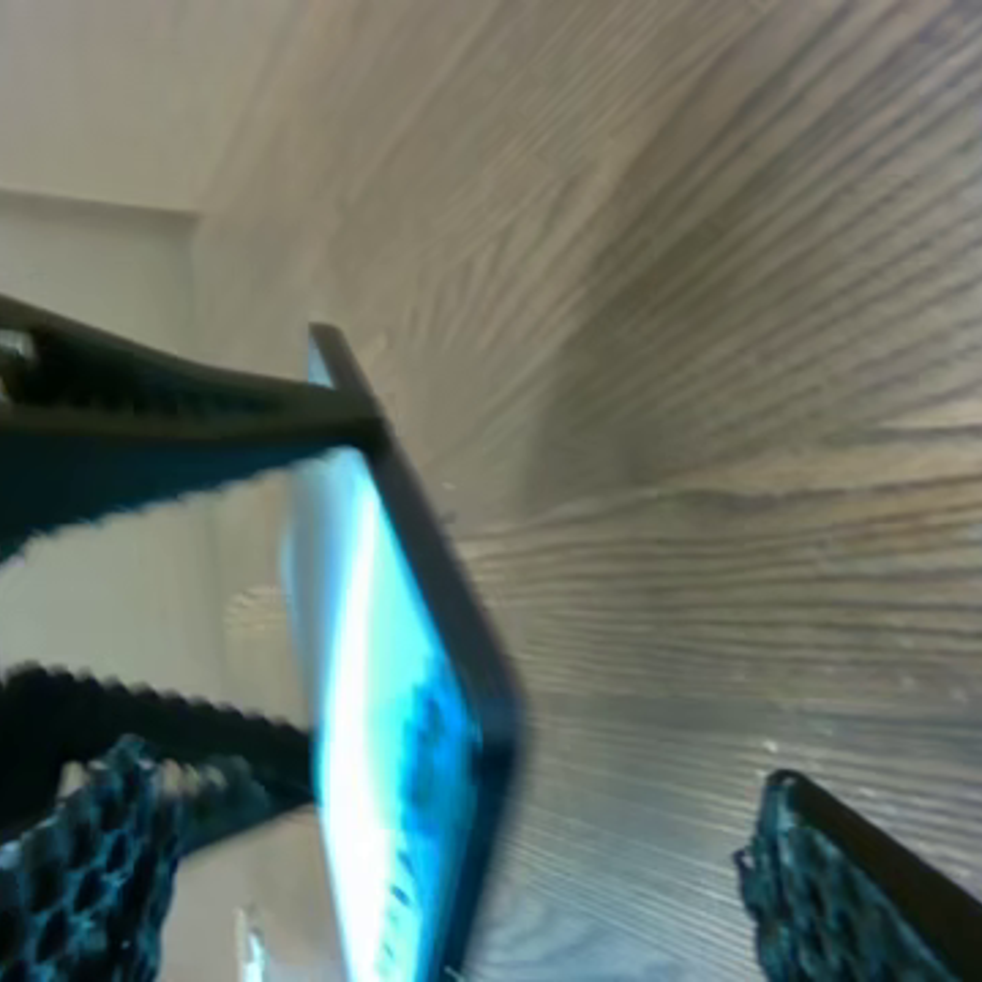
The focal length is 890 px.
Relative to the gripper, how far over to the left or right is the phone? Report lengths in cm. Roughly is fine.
left: 1 cm

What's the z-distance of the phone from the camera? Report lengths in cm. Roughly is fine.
12 cm

